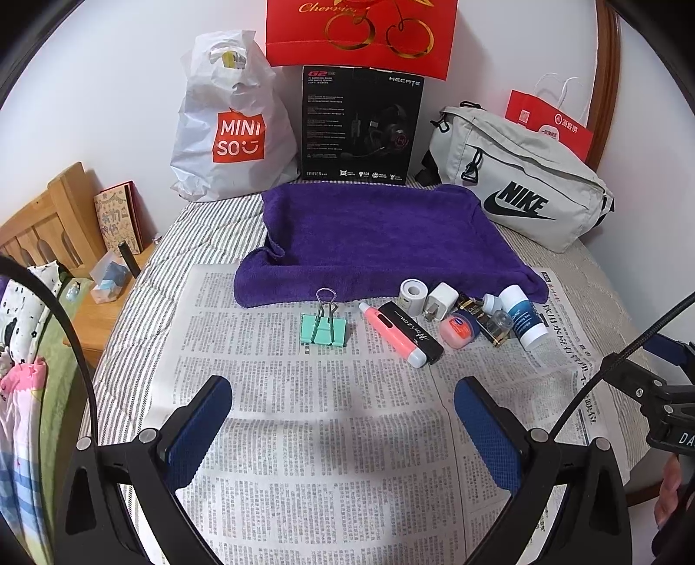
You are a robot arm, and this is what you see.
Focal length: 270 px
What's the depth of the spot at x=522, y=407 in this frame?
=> 20 cm
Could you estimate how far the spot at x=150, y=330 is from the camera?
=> 25 cm
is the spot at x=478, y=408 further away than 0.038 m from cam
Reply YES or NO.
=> YES
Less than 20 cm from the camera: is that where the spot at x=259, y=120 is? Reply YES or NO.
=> NO
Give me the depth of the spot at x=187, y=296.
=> 28 cm
